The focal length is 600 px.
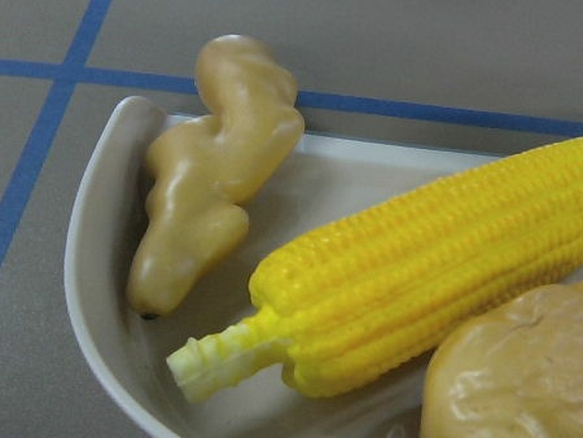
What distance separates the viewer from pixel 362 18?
0.315m

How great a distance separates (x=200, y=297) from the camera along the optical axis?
0.224 metres

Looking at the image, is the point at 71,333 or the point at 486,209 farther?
the point at 71,333

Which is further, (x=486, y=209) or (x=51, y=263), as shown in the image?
(x=51, y=263)

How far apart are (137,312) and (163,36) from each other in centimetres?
15.2

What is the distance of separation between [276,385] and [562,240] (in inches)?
4.23

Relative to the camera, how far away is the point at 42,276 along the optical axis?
0.228 metres

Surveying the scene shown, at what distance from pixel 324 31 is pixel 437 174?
103mm

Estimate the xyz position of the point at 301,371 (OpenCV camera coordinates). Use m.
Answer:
(0.003, 0.045, 0.176)

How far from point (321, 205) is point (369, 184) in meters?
0.023

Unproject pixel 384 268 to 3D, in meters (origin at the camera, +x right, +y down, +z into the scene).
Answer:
(0.028, 0.015, 0.177)

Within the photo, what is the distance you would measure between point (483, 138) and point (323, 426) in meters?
0.151

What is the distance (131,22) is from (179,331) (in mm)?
170

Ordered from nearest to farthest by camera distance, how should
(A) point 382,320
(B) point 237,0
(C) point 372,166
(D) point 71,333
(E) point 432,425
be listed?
(E) point 432,425 → (A) point 382,320 → (D) point 71,333 → (C) point 372,166 → (B) point 237,0

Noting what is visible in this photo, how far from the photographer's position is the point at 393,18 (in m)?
0.316

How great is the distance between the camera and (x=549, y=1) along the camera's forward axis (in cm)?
33.0

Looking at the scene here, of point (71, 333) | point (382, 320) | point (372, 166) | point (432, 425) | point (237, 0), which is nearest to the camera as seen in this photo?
point (432, 425)

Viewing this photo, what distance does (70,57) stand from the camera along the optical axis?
0.958ft

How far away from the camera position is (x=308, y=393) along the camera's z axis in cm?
18.3

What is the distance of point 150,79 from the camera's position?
0.937 feet

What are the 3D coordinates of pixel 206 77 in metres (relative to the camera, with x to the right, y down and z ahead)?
(-0.034, -0.057, 0.246)

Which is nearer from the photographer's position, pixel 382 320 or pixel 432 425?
pixel 432 425

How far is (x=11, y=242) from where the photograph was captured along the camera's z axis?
235mm
